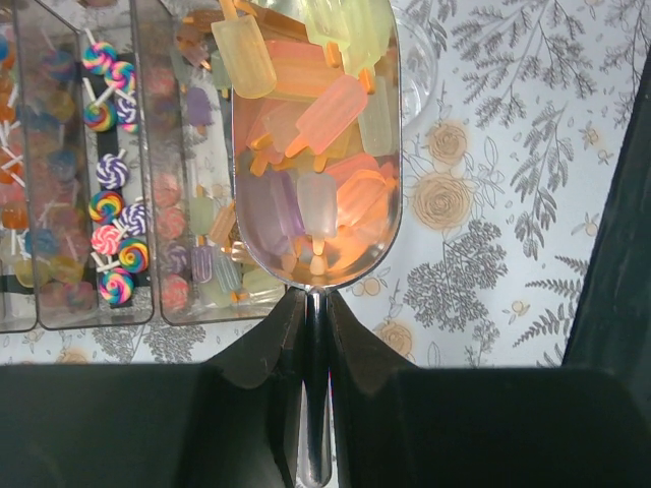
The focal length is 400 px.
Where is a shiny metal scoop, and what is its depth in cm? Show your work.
Pixel: (317, 254)
Endpoints: (248, 246), (393, 241)
Apparent size = √((393 - 248)² + (246 - 241)²) = 145 px
Actual size ≈ 5.2 cm
Depth = focal length · actual size / apparent size = 400 · 5.2 / 145 = 14.3 cm
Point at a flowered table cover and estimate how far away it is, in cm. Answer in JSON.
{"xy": [512, 153], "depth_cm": 27.8}
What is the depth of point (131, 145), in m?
0.307
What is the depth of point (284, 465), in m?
0.078
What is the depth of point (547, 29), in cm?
27.6
